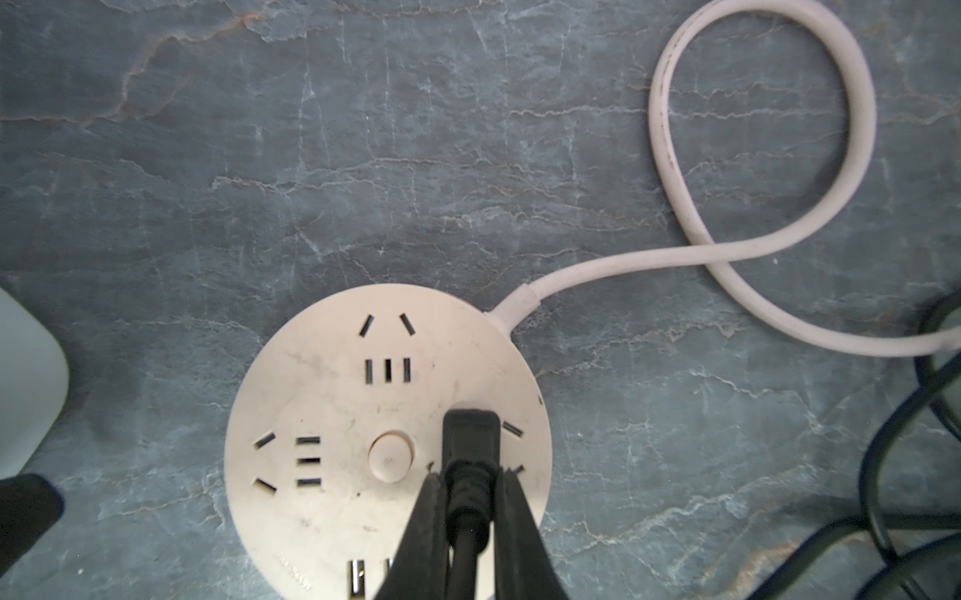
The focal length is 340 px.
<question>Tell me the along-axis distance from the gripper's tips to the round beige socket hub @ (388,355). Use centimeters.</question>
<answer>2.9 cm ahead.</answer>
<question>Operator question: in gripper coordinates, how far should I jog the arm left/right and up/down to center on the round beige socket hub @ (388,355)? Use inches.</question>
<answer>Move the gripper 1.1 in to the left and 0.9 in up.</answer>
